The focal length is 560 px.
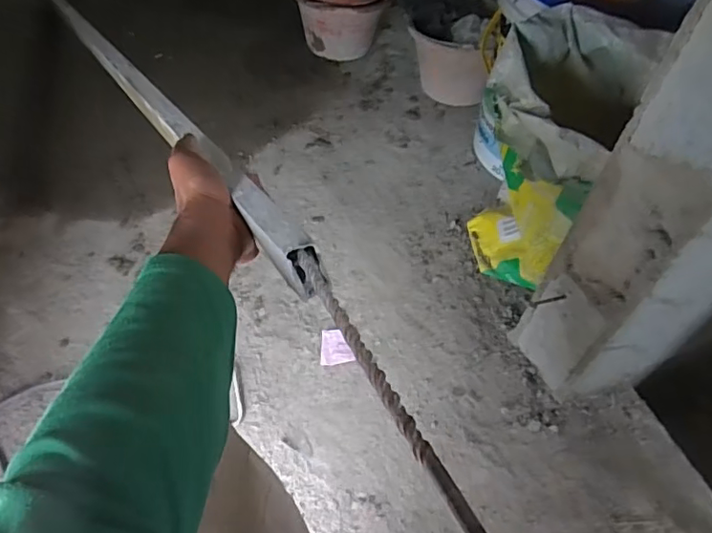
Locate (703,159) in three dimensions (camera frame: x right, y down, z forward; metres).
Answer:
(0.313, -0.097, 0.517)

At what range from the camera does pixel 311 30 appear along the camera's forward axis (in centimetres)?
132.1

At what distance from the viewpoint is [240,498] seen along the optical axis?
1.183 feet

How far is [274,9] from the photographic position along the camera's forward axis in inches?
58.60

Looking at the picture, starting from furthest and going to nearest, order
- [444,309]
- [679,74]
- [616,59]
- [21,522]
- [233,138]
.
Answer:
[233,138], [444,309], [616,59], [679,74], [21,522]

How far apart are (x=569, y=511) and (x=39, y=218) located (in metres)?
0.999

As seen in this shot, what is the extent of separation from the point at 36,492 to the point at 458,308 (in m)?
0.777

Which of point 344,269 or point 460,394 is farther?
point 344,269

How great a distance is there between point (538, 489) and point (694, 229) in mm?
414

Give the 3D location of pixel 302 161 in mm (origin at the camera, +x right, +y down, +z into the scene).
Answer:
(-109, -213, 1135)

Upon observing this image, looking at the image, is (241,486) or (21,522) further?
(241,486)

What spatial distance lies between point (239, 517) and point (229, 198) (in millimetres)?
249

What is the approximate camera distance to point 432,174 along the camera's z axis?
1144 millimetres

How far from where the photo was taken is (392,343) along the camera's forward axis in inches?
35.08

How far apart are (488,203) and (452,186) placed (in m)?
0.087

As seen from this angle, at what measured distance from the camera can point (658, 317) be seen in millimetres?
711

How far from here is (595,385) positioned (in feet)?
2.783

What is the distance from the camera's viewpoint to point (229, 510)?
1.155 feet

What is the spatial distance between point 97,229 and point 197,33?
0.642 m

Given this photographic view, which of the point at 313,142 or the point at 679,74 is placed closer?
the point at 679,74

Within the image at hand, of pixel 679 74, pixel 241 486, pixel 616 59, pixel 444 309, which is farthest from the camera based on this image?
pixel 444 309

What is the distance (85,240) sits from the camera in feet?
3.340

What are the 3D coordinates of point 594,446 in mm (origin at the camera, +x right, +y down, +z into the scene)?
(336, 253, 813)
